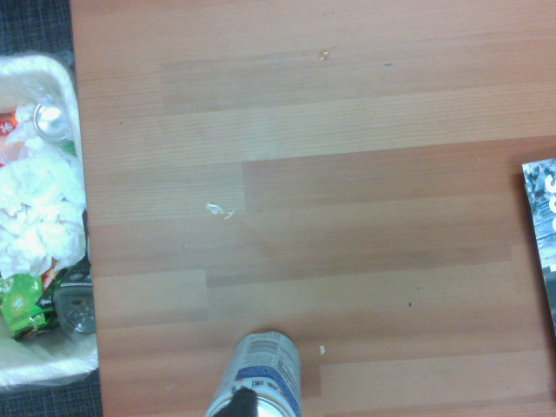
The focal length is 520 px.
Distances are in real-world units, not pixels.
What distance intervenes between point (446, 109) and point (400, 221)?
0.106 m

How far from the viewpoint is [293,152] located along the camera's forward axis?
0.460 m

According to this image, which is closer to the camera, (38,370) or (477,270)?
(477,270)

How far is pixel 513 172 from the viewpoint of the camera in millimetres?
461

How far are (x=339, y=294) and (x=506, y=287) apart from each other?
144mm

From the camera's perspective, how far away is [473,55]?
1.521ft

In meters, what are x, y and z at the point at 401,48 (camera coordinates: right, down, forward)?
(0.109, -0.141, 0.463)

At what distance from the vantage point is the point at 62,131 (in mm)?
889

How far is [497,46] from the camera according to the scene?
0.464 m

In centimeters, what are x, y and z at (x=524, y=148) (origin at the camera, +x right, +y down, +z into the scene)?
(21.4, -5.4, 46.2)

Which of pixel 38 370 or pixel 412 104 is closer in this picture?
pixel 412 104

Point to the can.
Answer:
(258,376)

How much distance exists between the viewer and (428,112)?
0.461m

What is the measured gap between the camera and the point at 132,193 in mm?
459

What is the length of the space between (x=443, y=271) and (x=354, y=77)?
0.186 m

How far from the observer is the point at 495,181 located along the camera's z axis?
461mm

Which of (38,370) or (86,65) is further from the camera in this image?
(38,370)

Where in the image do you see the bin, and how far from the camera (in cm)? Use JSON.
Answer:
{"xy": [53, 373], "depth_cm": 83.1}

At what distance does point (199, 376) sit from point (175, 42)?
292 mm
